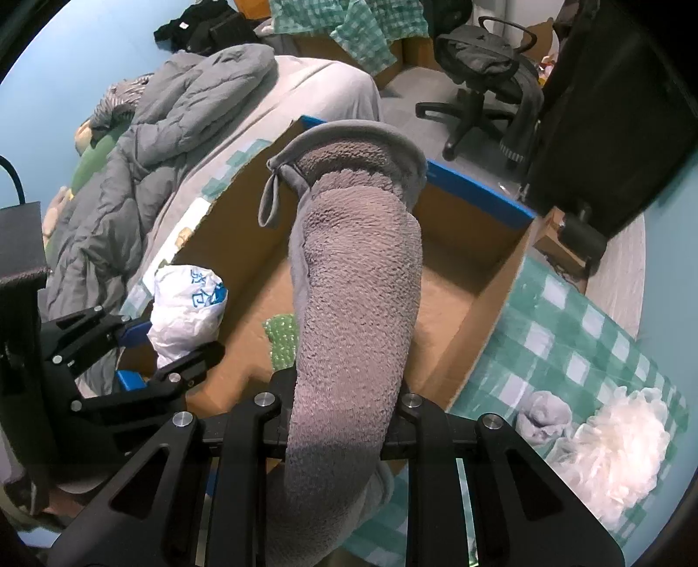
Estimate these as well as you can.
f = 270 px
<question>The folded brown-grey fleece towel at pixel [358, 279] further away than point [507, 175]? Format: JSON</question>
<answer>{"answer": false}</answer>
